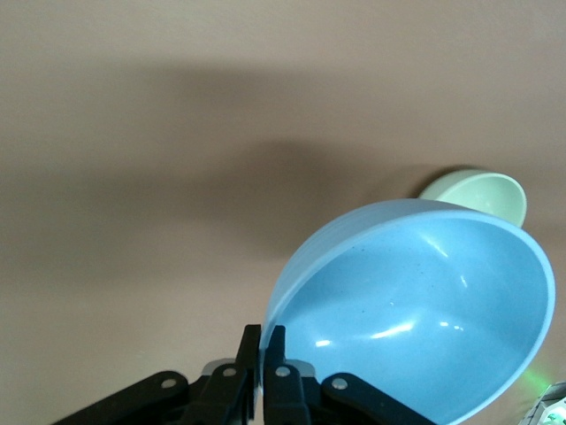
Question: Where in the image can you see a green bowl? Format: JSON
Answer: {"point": [478, 196]}

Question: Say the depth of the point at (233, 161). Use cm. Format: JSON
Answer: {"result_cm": 34.8}

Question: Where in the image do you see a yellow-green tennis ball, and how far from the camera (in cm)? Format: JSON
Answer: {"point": null, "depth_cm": null}

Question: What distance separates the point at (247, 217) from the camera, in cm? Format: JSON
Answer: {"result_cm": 38.2}

